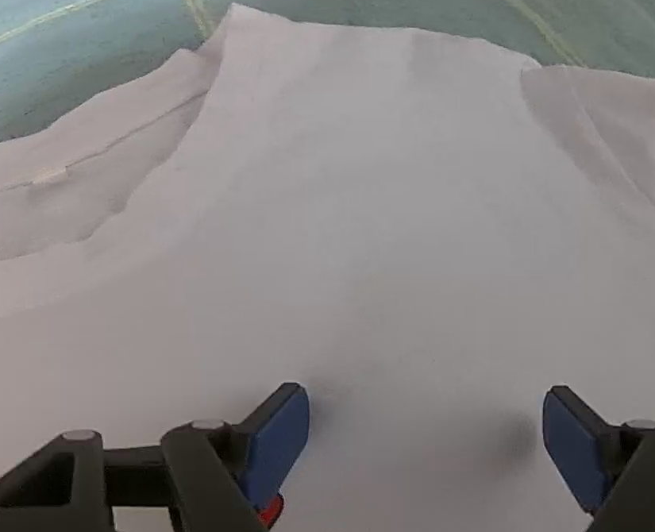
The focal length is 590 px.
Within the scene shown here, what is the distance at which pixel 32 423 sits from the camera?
160 mm

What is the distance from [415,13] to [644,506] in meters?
0.251

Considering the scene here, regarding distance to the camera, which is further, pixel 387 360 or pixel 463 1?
pixel 463 1

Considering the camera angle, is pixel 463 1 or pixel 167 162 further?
pixel 463 1

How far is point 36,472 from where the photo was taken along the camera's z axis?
0.085 m

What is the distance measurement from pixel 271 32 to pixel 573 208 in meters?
0.140

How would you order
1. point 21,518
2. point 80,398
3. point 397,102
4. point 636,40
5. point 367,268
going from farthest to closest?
point 636,40 > point 397,102 > point 367,268 > point 80,398 > point 21,518

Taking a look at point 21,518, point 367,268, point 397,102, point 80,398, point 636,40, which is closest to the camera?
point 21,518

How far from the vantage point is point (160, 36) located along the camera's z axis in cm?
25.1

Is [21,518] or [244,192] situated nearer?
[21,518]

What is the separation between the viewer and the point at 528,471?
15.8 cm

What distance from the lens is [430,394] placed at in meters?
0.169

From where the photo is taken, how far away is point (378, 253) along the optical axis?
191 mm

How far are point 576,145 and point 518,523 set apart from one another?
0.485 feet

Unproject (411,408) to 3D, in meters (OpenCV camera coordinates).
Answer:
(0.024, 0.041, 0.167)

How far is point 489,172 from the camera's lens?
0.689 ft

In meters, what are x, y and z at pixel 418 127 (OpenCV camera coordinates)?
(0.033, -0.052, 0.219)

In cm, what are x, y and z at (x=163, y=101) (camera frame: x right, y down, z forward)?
(-6.5, -6.2, 21.8)

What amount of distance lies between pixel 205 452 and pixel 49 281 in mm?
117

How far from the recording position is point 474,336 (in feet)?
0.585

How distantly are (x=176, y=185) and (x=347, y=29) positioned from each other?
0.104 metres

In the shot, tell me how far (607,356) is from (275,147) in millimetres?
135

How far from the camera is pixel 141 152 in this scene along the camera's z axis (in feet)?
0.679
